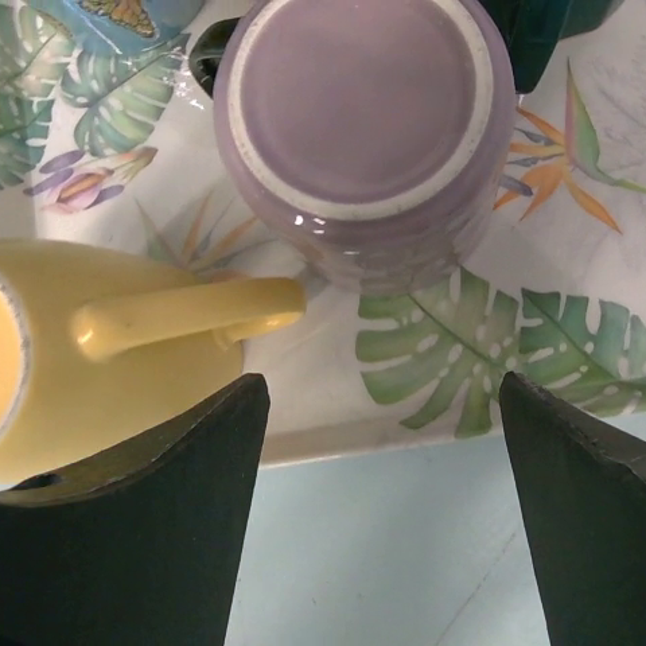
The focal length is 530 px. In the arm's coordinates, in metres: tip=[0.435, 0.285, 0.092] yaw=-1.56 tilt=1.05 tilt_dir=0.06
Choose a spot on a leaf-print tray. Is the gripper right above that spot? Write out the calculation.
Leaf-print tray: at (610, 285)
Spot straight below the gripper: (397, 392)
Gap right in the image ≈ 0.086 m
Gap up in the image ≈ 0.042 m
Image right, in the arm's axes = (cos(yaw), sin(yaw)) = (cos(-1.56), sin(-1.56)) = (0.011, -1.000)
Image up, in the arm's axes = (-sin(yaw), cos(yaw)) = (1.000, 0.011)
Move = gap right × image right + gap up × image up = 0.086 × (0.011, -1.000) + 0.042 × (1.000, 0.011) = (0.043, -0.086) m
Goal = tip + move = (0.435, 0.285) + (0.043, -0.086) = (0.478, 0.199) m
Length of the move = √(0.043² + (-0.086)²) = 0.096 m
Lined up (within 0.02 m)? 0.096 ≥ 0.02, so no
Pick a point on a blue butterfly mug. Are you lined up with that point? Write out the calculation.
Blue butterfly mug: at (125, 27)
Spot straight below the gripper: (397, 392)
Gap right in the image ≈ -0.112 m
Gap up in the image ≈ 0.152 m
Image right, in the arm's axes = (cos(yaw), sin(yaw)) = (cos(-1.56), sin(-1.56)) = (0.011, -1.000)
Image up, in the arm's axes = (-sin(yaw), cos(yaw)) = (1.000, 0.011)
Move = gap right × image right + gap up × image up = -0.112 × (0.011, -1.000) + 0.152 × (1.000, 0.011) = (0.151, 0.114) m
Goal = tip + move = (0.435, 0.285) + (0.151, 0.114) = (0.586, 0.399) m
Length of the move = √(0.151² + 0.114²) = 0.189 m
Lined up (within 0.02 m)? 0.189 ≥ 0.02, so no
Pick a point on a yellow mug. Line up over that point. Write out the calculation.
Yellow mug: at (82, 343)
Spot straight below the gripper: (397, 392)
Gap right in the image ≈ -0.074 m
Gap up in the image ≈ 0.010 m
Image right, in the arm's axes = (cos(yaw), sin(yaw)) = (cos(-1.56), sin(-1.56)) = (0.011, -1.000)
Image up, in the arm's axes = (-sin(yaw), cos(yaw)) = (1.000, 0.011)
Move = gap right × image right + gap up × image up = -0.074 × (0.011, -1.000) + 0.010 × (1.000, 0.011) = (0.009, 0.074) m
Goal = tip + move = (0.435, 0.285) + (0.009, 0.074) = (0.444, 0.359) m
Length of the move = √(0.009² + 0.074²) = 0.075 m
Lined up already (within 0.02 m)? 0.075 ≥ 0.02, so no
